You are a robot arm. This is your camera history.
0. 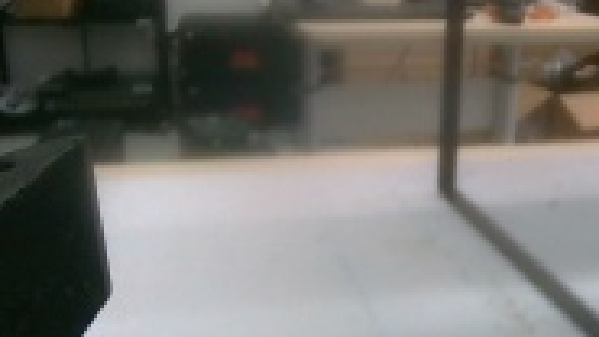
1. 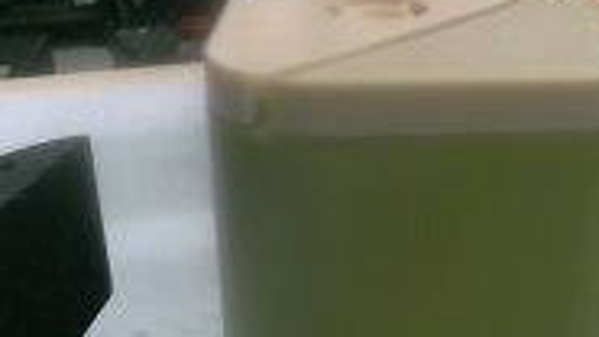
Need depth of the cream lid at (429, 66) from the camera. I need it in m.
Approximately 0.08 m.
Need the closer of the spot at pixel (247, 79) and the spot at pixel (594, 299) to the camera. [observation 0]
The spot at pixel (594, 299).
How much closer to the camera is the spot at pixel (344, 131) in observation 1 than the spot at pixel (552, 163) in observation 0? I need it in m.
0.41 m.
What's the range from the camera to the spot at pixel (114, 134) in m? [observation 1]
Approximately 0.38 m.
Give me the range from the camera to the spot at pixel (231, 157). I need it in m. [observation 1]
Approximately 0.08 m.
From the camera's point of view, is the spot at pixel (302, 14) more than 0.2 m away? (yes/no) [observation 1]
No.
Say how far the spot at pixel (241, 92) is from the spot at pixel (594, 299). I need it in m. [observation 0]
Approximately 2.55 m.
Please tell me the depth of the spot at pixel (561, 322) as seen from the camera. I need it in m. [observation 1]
Approximately 0.09 m.
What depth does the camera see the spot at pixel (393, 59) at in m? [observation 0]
Approximately 2.57 m.
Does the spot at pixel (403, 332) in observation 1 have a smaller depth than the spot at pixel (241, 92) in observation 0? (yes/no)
Yes.
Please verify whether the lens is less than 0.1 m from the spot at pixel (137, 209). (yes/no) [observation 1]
No.
